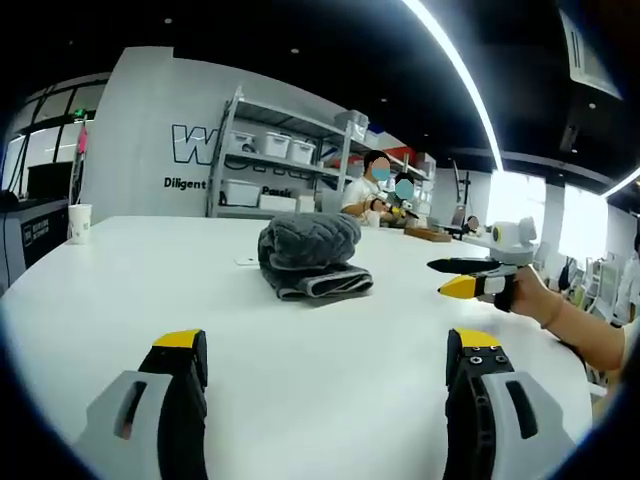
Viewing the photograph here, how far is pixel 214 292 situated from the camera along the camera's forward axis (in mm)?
237

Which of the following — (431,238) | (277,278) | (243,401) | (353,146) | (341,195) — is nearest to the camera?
(243,401)

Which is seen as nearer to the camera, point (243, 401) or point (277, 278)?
point (243, 401)

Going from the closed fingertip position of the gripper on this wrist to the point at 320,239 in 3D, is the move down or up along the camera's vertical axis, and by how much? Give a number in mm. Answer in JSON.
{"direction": "up", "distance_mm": 51}

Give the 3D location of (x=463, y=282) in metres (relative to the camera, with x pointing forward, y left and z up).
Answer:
(0.207, -0.164, -0.050)

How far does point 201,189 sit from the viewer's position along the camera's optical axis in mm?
2148

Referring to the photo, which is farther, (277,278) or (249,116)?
(249,116)

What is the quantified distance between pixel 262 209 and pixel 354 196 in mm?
1132

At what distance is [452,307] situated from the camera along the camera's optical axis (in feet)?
0.946

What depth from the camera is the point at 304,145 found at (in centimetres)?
218.3

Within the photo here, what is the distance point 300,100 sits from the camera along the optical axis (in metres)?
2.665

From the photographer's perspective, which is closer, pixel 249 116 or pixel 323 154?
pixel 249 116

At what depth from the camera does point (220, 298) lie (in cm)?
22.7

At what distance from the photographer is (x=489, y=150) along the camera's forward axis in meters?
3.552

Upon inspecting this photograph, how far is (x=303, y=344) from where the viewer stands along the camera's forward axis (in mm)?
178

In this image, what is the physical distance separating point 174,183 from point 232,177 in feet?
2.419

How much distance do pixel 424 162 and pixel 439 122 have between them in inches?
60.06

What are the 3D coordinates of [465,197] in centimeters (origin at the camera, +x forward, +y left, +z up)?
(189.7, -153.4, 45.8)

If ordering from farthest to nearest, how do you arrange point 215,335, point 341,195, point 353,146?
point 353,146
point 341,195
point 215,335

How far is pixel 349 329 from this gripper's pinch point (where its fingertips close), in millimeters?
105

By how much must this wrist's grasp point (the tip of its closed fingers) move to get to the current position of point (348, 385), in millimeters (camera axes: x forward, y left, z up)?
(9, -21, -60)

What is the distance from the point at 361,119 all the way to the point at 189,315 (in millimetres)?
3177

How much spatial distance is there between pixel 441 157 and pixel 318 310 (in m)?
6.117

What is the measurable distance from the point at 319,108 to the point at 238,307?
11.317 ft

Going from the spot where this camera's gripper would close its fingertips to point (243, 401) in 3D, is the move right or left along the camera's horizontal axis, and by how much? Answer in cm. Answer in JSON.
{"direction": "left", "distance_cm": 5.0}

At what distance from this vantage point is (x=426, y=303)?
0.985 feet

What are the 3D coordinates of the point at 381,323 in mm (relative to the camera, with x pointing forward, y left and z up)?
(233, -69, -100)
